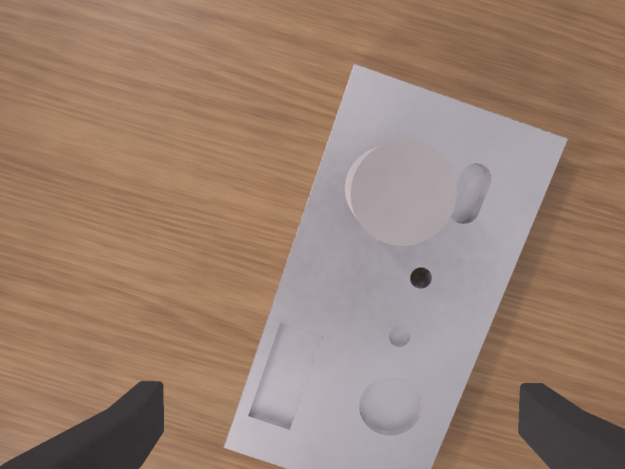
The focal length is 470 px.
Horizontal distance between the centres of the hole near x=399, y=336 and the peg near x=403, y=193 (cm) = 7.0
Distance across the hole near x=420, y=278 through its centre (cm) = 1.0
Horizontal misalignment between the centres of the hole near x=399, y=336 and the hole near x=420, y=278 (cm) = 3.0
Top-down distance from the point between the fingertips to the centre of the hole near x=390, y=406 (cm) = 4.8
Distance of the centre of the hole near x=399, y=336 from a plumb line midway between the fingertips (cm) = 3.1
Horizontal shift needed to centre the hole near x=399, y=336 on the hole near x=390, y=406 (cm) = 3.5
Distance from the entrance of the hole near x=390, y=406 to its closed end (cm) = 0.5
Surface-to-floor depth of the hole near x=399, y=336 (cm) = 0.3
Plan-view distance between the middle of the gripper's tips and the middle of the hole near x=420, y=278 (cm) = 4.5
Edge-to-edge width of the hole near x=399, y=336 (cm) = 1.0
